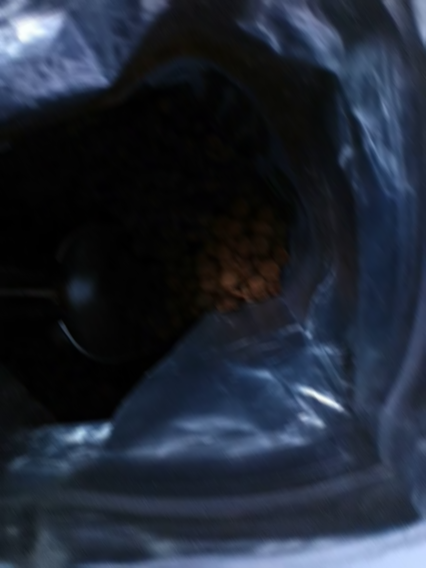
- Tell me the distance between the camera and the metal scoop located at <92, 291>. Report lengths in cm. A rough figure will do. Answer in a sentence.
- Along the camera's viewing axis, the metal scoop located at <92, 291> is 12 cm out.
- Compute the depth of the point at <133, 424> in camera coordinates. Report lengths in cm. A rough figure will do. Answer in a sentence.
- The point at <133, 424> has a depth from the camera of 7 cm.
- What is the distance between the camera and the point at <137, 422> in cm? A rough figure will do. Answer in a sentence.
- The range from the camera to the point at <137, 422> is 7 cm.
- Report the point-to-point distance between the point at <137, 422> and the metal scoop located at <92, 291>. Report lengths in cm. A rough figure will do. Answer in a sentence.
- The segment joining the point at <137, 422> and the metal scoop located at <92, 291> has a length of 7 cm.
